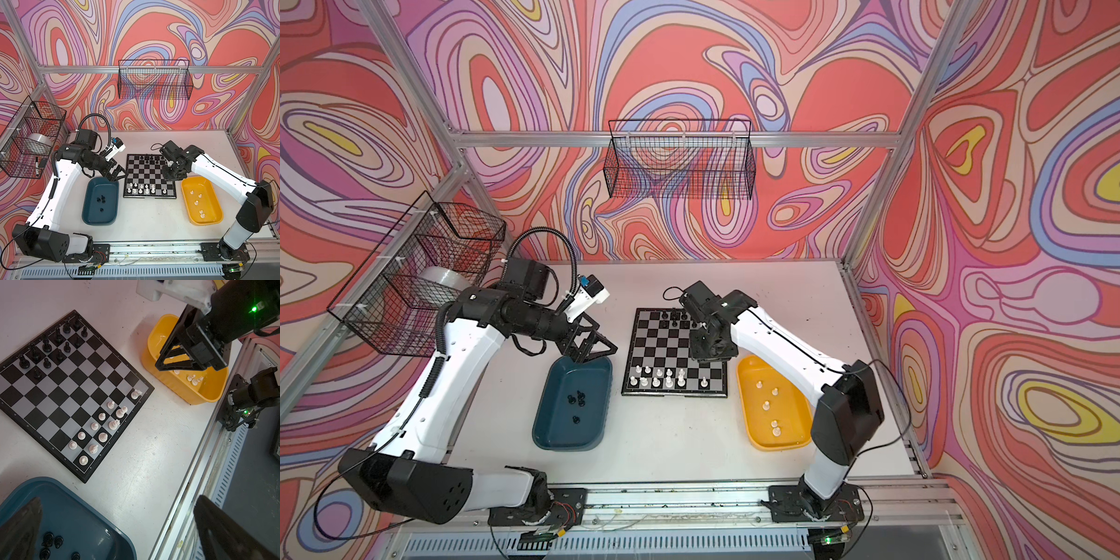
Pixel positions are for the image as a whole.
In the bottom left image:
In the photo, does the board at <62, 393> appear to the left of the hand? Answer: yep
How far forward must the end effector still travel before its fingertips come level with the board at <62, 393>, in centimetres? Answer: Still 27.2 centimetres.
